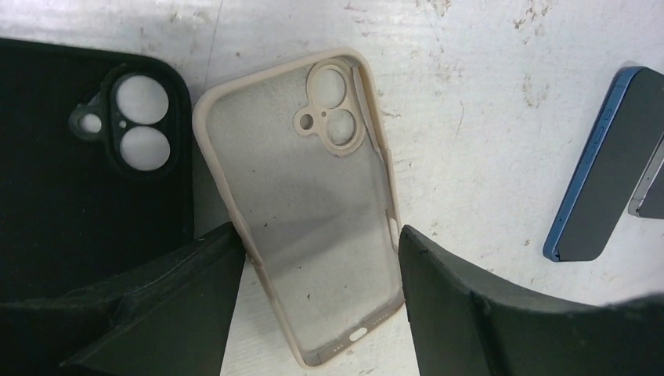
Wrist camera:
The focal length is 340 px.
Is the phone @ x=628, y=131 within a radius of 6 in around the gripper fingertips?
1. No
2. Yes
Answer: 1.
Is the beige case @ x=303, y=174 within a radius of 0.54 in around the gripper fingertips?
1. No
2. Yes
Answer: 1.
